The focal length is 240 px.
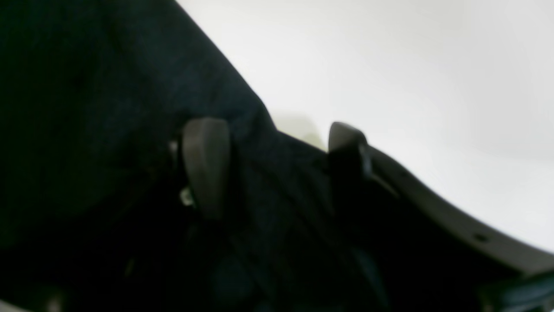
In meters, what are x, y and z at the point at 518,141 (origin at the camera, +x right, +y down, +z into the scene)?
(0.125, -0.008, 0.121)

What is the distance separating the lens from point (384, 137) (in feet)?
0.389

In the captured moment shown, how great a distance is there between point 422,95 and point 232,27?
0.341 feet

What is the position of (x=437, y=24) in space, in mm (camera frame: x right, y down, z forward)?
(86, -71, 127)

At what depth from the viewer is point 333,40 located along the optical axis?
123 mm

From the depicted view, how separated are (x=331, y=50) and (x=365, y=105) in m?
0.033

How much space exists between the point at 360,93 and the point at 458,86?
2.08 inches

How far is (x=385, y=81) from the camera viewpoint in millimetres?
122

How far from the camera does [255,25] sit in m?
0.122

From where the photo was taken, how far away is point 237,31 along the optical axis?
122 millimetres

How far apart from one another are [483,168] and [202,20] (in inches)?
6.32

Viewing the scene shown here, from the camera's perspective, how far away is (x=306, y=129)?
0.114 metres

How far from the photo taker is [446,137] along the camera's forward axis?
0.120 m

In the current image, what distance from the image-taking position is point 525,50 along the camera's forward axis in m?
0.128

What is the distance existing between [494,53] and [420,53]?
0.042m

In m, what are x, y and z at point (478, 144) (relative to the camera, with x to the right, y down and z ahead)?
(0.102, -0.006, 0.120)

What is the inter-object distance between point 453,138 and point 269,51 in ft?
0.339

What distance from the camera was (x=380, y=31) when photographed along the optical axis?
0.125 meters
